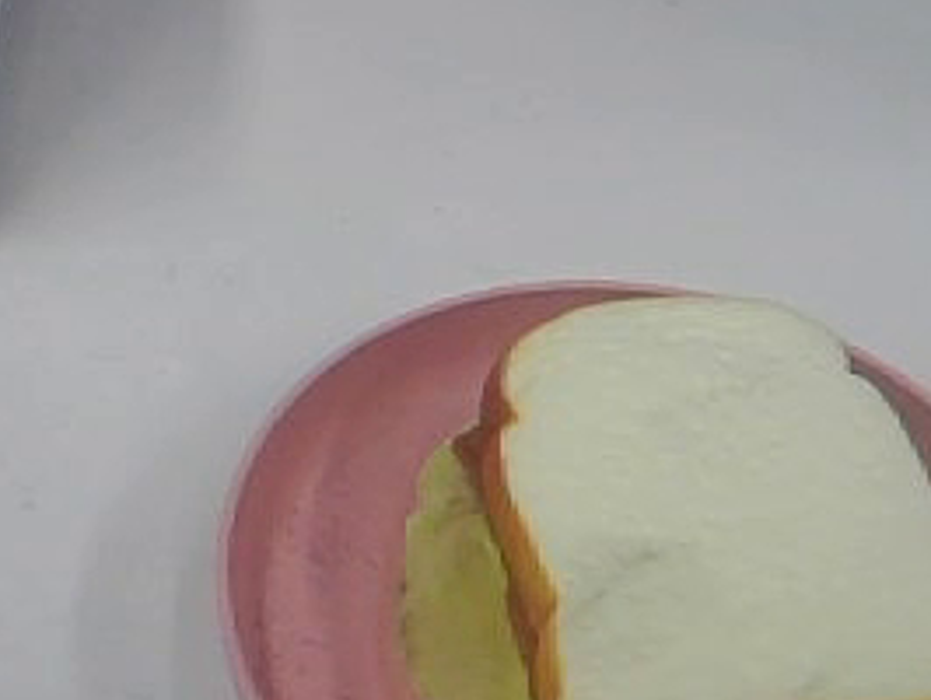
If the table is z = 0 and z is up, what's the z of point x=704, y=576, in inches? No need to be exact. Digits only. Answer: 2
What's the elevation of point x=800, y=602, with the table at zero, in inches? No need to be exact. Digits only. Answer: 2
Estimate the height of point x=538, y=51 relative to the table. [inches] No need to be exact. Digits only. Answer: 0
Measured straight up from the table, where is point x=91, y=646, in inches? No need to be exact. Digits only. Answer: 0
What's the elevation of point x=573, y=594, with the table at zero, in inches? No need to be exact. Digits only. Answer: 2
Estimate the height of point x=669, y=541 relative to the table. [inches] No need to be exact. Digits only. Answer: 2
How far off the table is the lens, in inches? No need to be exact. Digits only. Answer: 14
